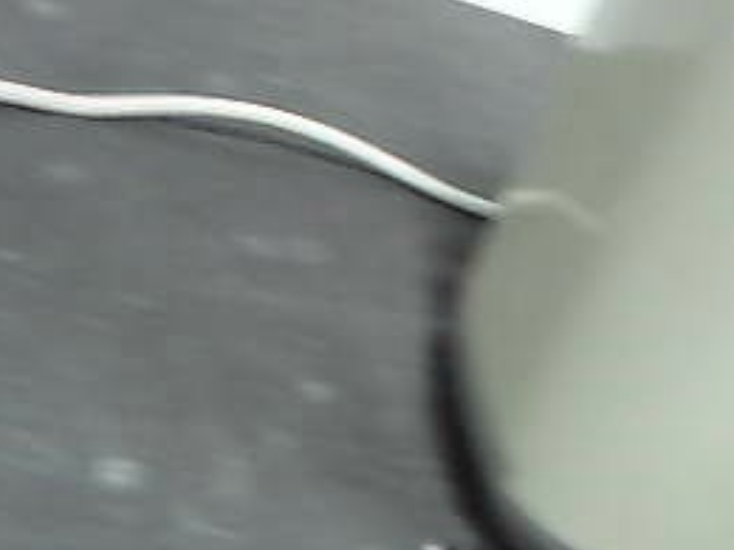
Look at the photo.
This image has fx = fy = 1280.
**Question:** What's the length of the vector from point <134, 91> to point <224, 269>, in millimetres?
**Answer:** 129

**Question:** Please tell me the depth of point <492, 179> as seen from the camera. Give it in millimetres.
**Answer:** 567

**Question:** camera to point <218, 162> distance pls
Give it in millimetres.
**Answer:** 488

